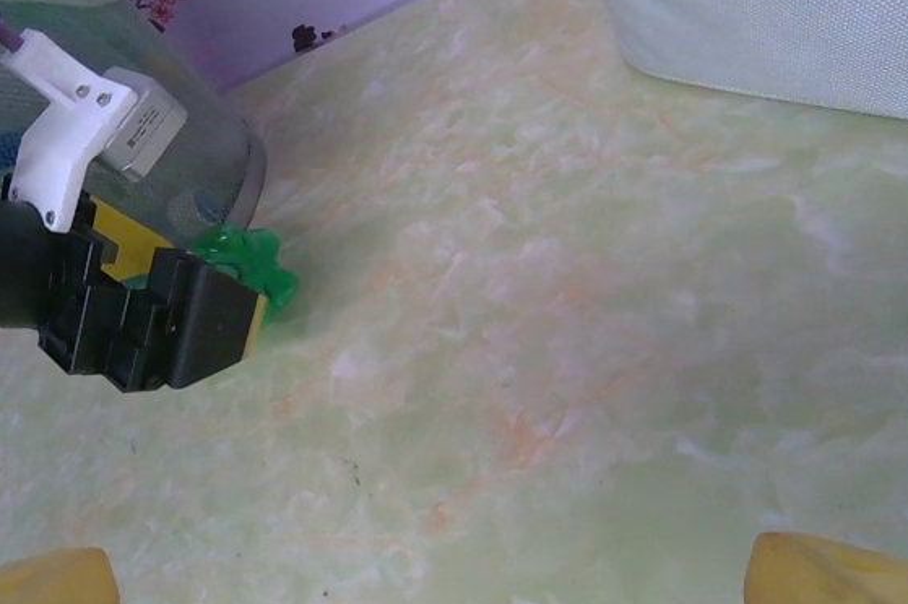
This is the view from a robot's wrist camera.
[request] Does reaching the bottle at pixel 250,257 mean moving the hand left or right?
[reply] Left
[request] how far is the bottle at pixel 250,257 in front of gripper along the direction its pointing
In millimetres, please.
[reply] 264 millimetres
